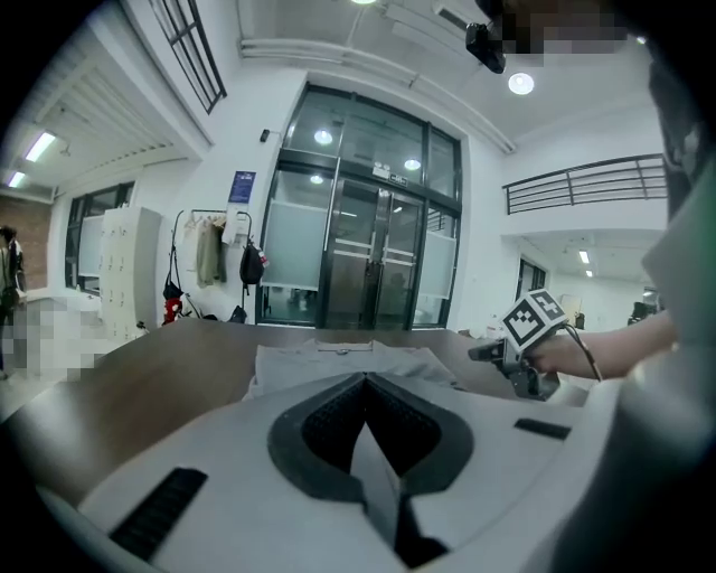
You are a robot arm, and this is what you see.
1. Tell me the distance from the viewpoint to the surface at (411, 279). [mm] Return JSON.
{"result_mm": 2896}
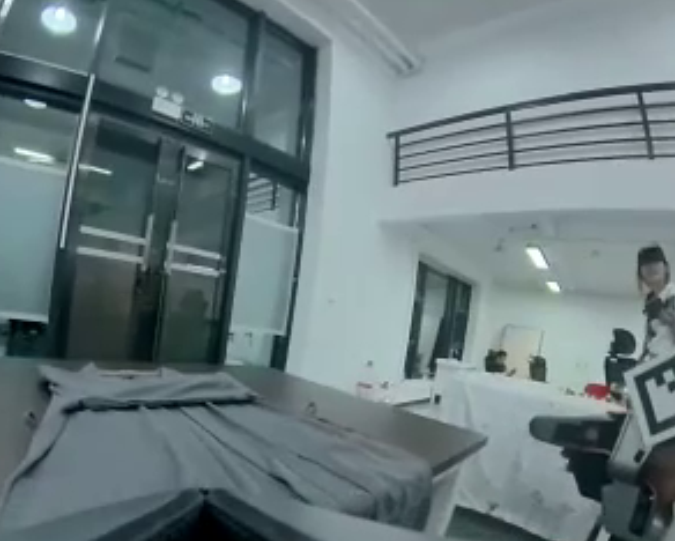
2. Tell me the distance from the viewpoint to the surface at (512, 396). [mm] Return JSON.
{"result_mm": 1691}
